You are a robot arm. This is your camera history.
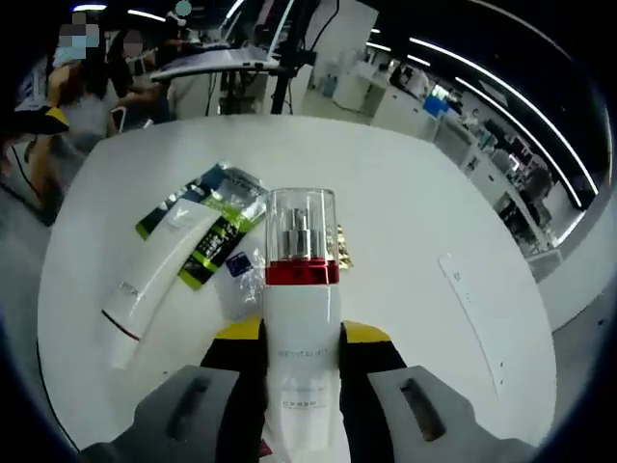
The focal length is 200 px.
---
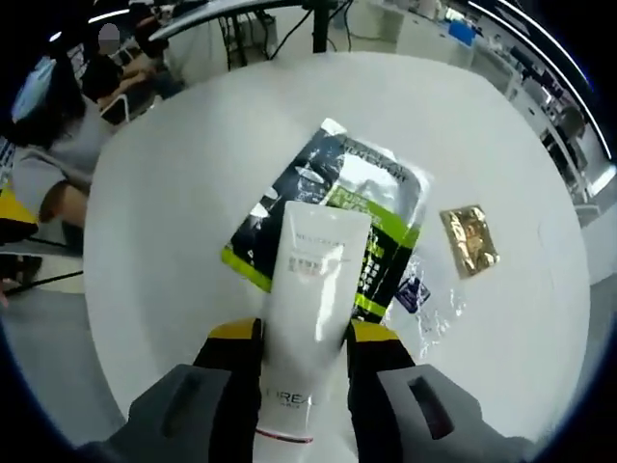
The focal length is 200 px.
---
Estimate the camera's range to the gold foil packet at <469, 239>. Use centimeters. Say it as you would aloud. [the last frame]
fifteen centimetres
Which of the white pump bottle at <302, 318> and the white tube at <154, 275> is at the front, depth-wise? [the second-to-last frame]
the white pump bottle
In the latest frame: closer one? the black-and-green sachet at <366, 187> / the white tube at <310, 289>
the white tube
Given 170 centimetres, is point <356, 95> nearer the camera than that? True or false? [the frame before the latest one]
false
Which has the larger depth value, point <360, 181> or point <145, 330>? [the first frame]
point <360, 181>
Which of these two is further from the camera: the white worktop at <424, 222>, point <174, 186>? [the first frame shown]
the white worktop at <424, 222>
